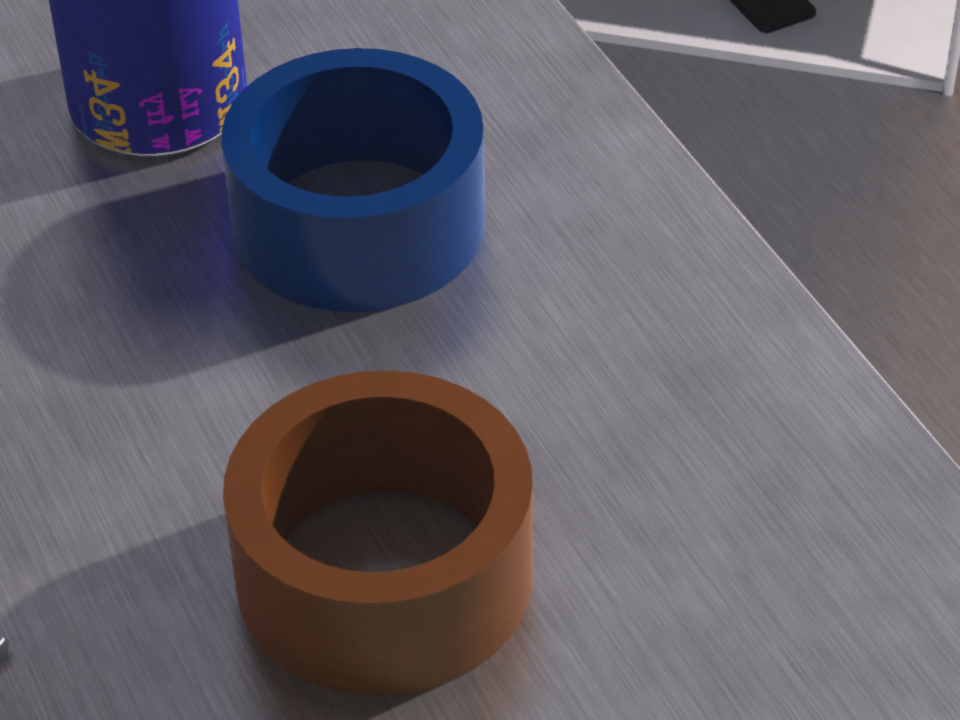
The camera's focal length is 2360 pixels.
### How far does the spot at x=712, y=371 lie from the point of view of this shot (centimeters)? Return JSON.
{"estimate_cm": 86.8}

### With the spot at x=128, y=581 as zero, what's the depth of the spot at x=934, y=355 (centimeters)? Return JSON.
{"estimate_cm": 134.8}

### What's the depth of the spot at x=766, y=660 in this frame (centimeters)? Return JSON.
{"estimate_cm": 77.5}

### How far does the camera sit from the spot at x=457, y=63 (centimeters)? Return JSON.
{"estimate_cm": 99.6}

### What's the distance from my viewpoint to the spot at x=638, y=452 (centimeters)? Return JSON.
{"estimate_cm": 84.0}

### What's the distance from my viewpoint to the spot at x=792, y=418 (centimeters)? Return JSON.
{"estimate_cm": 85.1}

### how far is the spot at x=457, y=63 from the spot at x=934, y=355 in real life
Measure in centimeters. Return JSON.
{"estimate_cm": 123.5}

